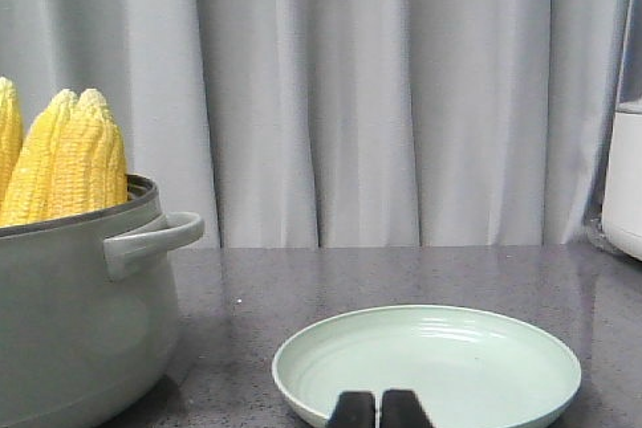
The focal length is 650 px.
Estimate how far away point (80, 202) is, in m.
0.417
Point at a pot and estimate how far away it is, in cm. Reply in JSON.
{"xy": [68, 309], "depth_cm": 34.6}
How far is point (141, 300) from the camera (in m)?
0.391
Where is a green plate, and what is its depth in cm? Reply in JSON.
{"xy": [492, 378], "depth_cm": 44.8}
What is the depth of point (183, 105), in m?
0.768
